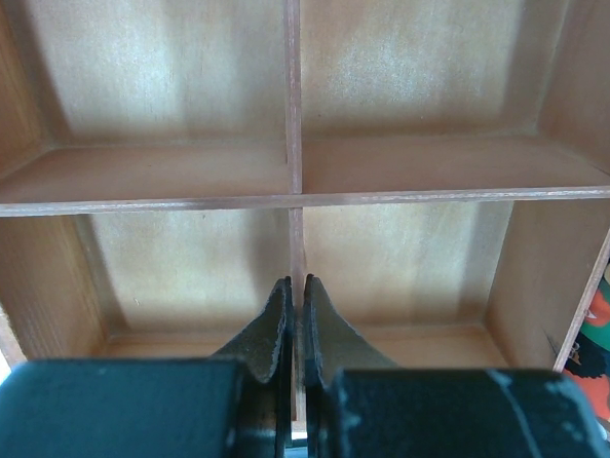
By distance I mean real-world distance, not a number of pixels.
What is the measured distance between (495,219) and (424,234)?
2.9cm

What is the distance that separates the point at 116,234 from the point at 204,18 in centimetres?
8.7

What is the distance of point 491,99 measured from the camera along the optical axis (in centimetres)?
14.6

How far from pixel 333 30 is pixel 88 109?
0.092m

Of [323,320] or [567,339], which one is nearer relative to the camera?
[323,320]

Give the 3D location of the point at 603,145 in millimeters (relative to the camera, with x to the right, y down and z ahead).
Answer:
(93, -26, 125)

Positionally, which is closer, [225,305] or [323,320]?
[323,320]

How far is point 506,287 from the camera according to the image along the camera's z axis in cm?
16.9

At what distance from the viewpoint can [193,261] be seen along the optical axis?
16.7 cm

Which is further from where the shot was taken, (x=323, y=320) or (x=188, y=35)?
(x=188, y=35)

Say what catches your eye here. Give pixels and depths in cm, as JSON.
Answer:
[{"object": "divider", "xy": [294, 144], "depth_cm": 10.8}]

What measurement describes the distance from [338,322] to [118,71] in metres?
0.118

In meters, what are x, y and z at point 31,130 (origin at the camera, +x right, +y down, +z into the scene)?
(-0.095, -0.034, 0.140)

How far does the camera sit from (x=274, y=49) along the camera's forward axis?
0.452 ft

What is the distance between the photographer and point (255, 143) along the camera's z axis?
0.149 meters

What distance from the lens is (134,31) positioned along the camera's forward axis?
0.453 ft

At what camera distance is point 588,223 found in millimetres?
127

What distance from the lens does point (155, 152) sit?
144mm
